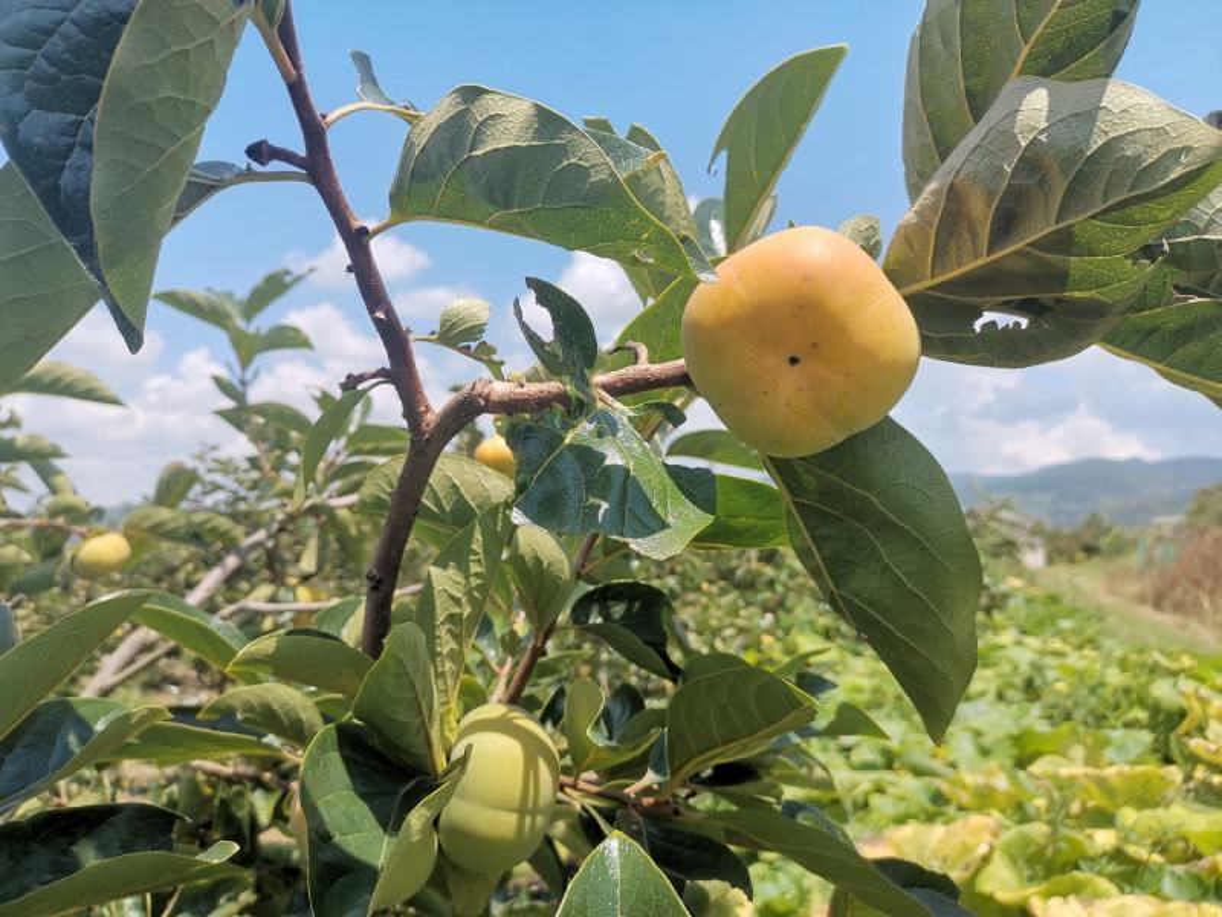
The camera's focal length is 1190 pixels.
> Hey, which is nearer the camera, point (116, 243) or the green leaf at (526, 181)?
Point (116, 243)
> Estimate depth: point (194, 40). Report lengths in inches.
Approx. 11 in
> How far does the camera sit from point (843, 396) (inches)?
Approx. 15 in
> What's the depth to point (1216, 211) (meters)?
Approx. 0.39 m
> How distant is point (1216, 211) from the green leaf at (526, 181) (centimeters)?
Approx. 23 cm
